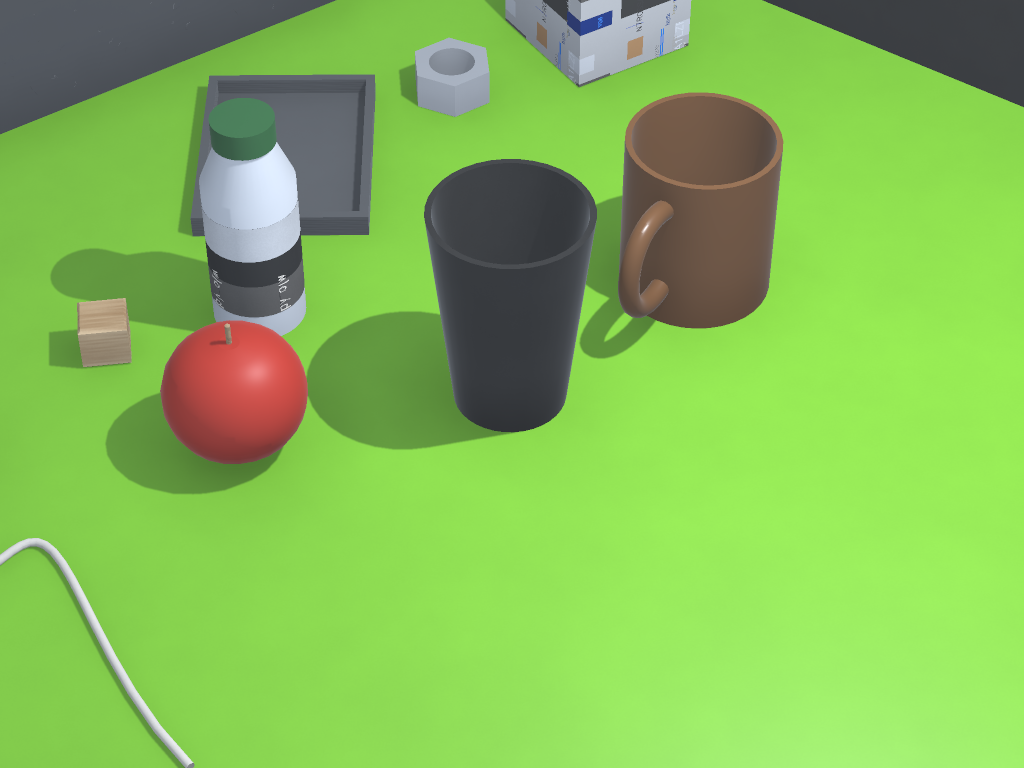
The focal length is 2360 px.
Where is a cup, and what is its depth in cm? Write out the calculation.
Location: (509, 304)
Opposite edges: (501, 159), (545, 423)
Apparent span = sqrt((545 - 501)**2 + (423 - 159)**2) = 268 px
Real span ~ 12.4 cm
Depth = focal length * real span / apparent span = 2360 * 12.4 / 268 = 109.2 cm
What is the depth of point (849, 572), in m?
1.026
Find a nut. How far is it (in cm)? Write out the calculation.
Location: (452, 77)
Opposite edges: (416, 77), (488, 77)
Apparent span = 488 - 416 = 72 px
Real span ~ 3.8 cm
Depth = focal length * real span / apparent span = 2360 * 3.8 / 72 = 124.6 cm
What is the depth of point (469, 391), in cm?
107.6
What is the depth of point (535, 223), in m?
1.074
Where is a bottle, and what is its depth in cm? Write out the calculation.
Location: (252, 219)
Opposite edges: (203, 221), (298, 213)
Apparent span = sqrt((298 - 203)**2 + (221 - 213)**2) = 95 px
Real span ~ 4.4 cm
Depth = focal length * real span / apparent span = 2360 * 4.4 / 95 = 109.3 cm
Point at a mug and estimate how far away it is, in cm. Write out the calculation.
Location: (698, 229)
Opposite edges: (689, 327), (707, 93)
Apparent span = sqrt((707 - 689)**2 + (327 - 93)**2) = 235 px
Real span ~ 11.3 cm
Depth = focal length * real span / apparent span = 2360 * 11.3 / 235 = 113.5 cm
